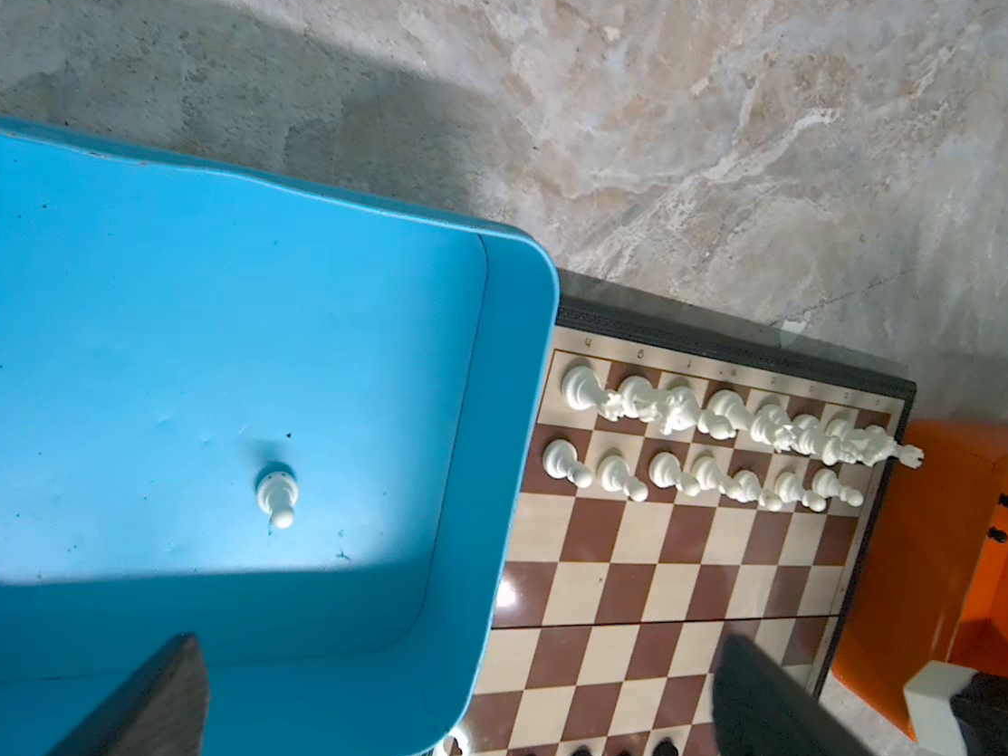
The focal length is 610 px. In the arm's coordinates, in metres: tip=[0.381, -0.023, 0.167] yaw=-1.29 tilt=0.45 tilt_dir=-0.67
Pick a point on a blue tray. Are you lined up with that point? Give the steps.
Blue tray: at (140, 326)
Spot straight below the gripper: (301, 372)
Gap right in the image ~ -0.053 m
Gap up in the image ~ 0.023 m
Image right, in the arm's axes = (cos(yaw), sin(yaw)) = (cos(-1.29), sin(-1.29)) = (0.277, -0.961)
Image up, in the arm's axes = (-sin(yaw), cos(yaw)) = (0.961, 0.277)
Move = gap right * image right + gap up * image up = -0.053 * (0.277, -0.961) + 0.023 * (0.961, 0.277) = (0.007, 0.057) m
New position = tip + move = (0.381, -0.023) + (0.007, 0.057) = (0.388, 0.034) m
Length of the move = sqrt(0.007**2 + 0.057**2) = 0.057 m
Lined up (within 0.02 m)? 0.057 >= 0.02, so no
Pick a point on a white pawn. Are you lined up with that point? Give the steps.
White pawn: at (563, 465)
Spot straight below the gripper: (301, 372)
Gap right in the image ~ 0.105 m
Gap up in the image ~ -0.045 m
Image right, in the arm's axes = (cos(yaw), sin(yaw)) = (cos(-1.29), sin(-1.29)) = (0.277, -0.961)
Image up, in the arm's axes = (-sin(yaw), cos(yaw)) = (0.961, 0.277)
Move = gap right * image right + gap up * image up = 0.105 * (0.277, -0.961) + (-0.045) * (0.961, 0.277) = (-0.014, -0.113) m
New position = tip + move = (0.381, -0.023) + (-0.014, -0.113) = (0.367, -0.136) m
Length of the move = sqrt((-0.014)**2 + (-0.113)**2) = 0.114 m
Lined up (within 0.02 m)? 0.114 >= 0.02, so no
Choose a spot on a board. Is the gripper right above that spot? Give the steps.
Board: at (629, 582)
Spot straight below the gripper: (301, 372)
Gap right in the image ~ 0.155 m
Gap up in the image ~ -0.119 m
Image right, in the arm's axes = (cos(yaw), sin(yaw)) = (cos(-1.29), sin(-1.29)) = (0.277, -0.961)
Image up, in the arm's axes = (-sin(yaw), cos(yaw)) = (0.961, 0.277)
Move = gap right * image right + gap up * image up = 0.155 * (0.277, -0.961) + (-0.119) * (0.961, 0.277) = (-0.071, -0.182) m
New position = tip + move = (0.381, -0.023) + (-0.071, -0.182) = (0.310, -0.205) m
Length of the move = sqrt((-0.071)**2 + (-0.182)**2) = 0.195 m
Lined up (within 0.02 m)? 0.195 >= 0.02, so no
